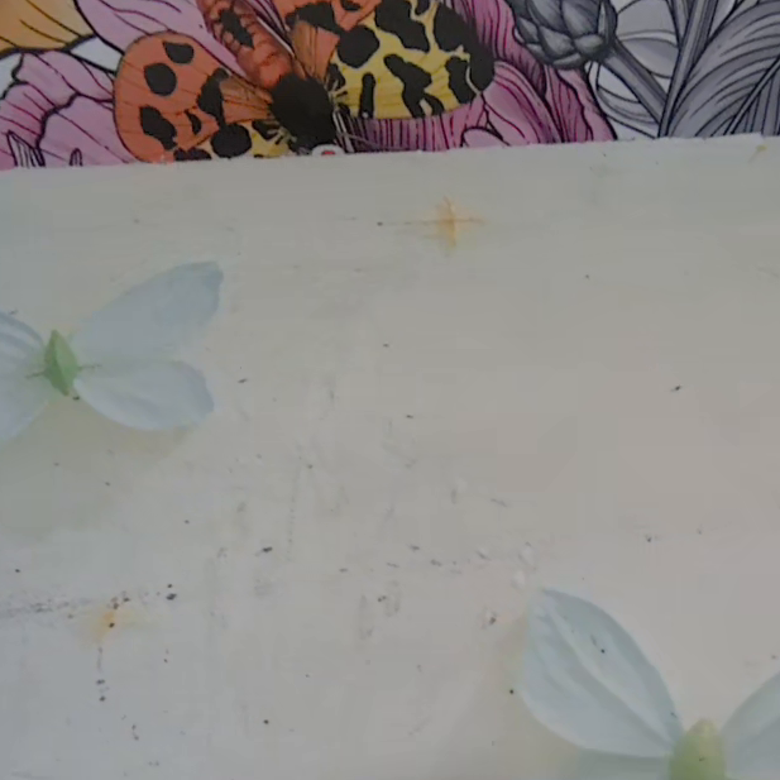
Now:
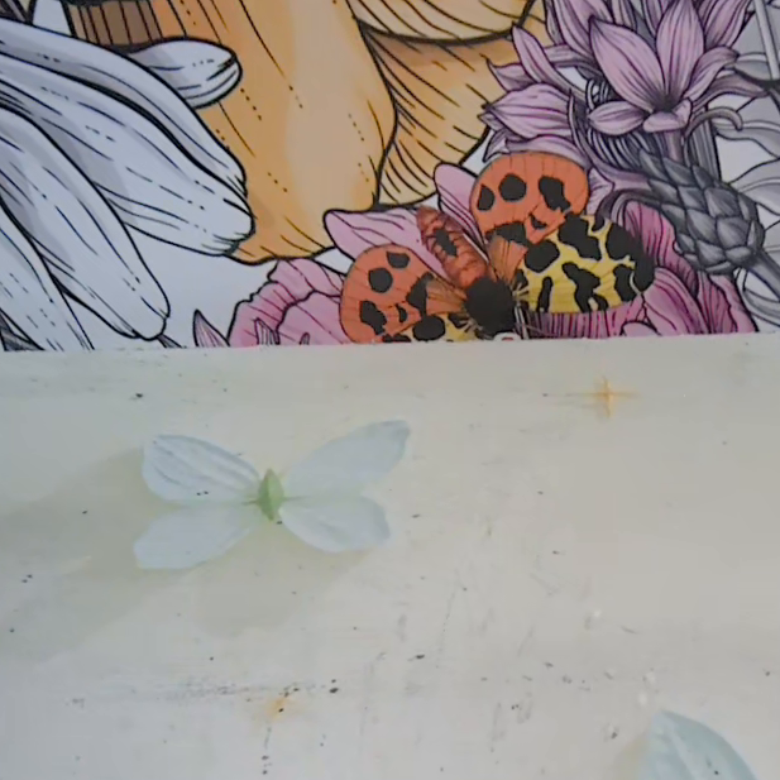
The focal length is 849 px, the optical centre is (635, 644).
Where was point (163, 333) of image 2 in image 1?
out of view
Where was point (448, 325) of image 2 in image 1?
[253, 136]
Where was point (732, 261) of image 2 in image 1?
[582, 52]
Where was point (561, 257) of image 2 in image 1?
[382, 47]
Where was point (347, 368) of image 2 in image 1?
[134, 195]
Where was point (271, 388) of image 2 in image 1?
[40, 225]
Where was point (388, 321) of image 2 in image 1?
[179, 133]
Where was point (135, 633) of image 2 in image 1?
out of view
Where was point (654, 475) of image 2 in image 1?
[513, 320]
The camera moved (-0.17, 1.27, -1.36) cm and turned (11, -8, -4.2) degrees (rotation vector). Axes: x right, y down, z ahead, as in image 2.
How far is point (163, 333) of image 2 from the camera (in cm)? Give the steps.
In image 1: out of view, so can't triangulate
Estimated depth ~ 41.7 cm
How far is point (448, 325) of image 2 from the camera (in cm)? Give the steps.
In image 1: (253, 136)
Lens distortion: small, but non-square pixels can throw off triangulation
Estimated depth ~ 43.0 cm
